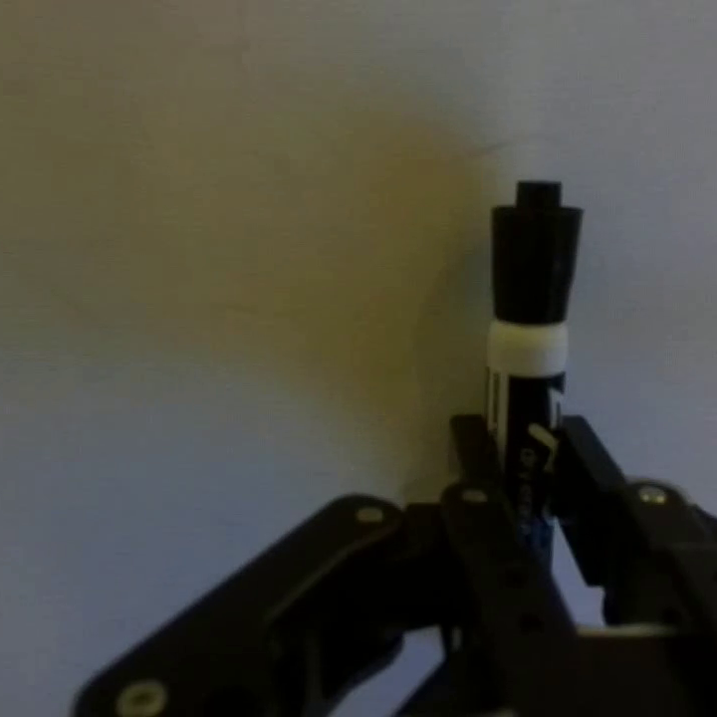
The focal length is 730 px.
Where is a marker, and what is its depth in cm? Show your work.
Pixel: (530, 351)
Endpoints: (487, 368), (563, 374)
Apparent span = sqrt((563 - 487)**2 + (374 - 368)**2) = 76 px
Actual span ~ 1.6 cm
Depth = focal length * actual span / apparent span = 730 * 1.6 / 76 = 15.4 cm
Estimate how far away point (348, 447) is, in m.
0.18
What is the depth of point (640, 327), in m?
0.17
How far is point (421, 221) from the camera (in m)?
0.17
